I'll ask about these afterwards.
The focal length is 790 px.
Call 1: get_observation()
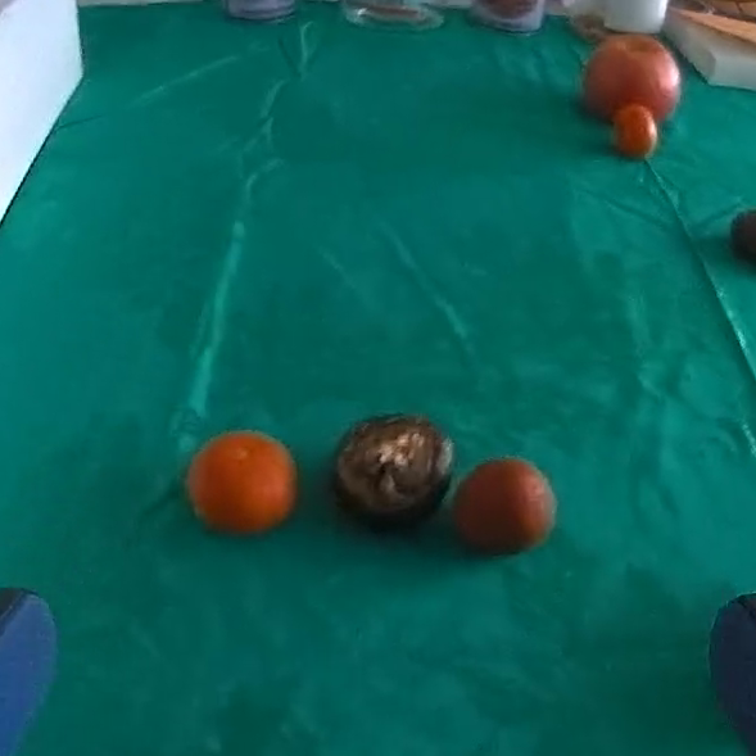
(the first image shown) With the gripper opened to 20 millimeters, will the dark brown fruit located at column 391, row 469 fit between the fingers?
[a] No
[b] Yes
a
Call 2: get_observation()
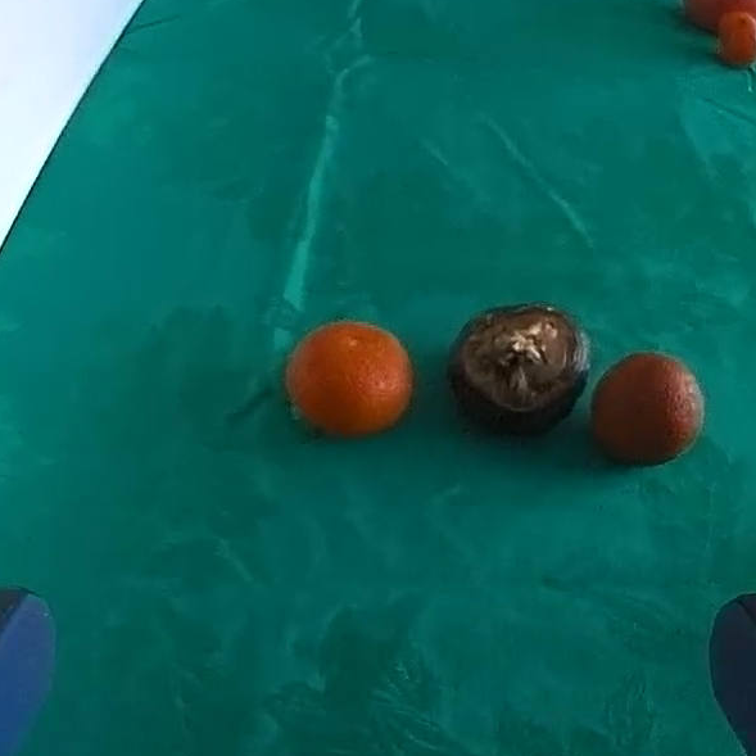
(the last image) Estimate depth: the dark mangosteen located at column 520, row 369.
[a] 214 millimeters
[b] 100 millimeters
a
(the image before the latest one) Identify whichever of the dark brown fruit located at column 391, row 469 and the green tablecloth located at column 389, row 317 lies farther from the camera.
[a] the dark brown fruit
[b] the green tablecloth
b
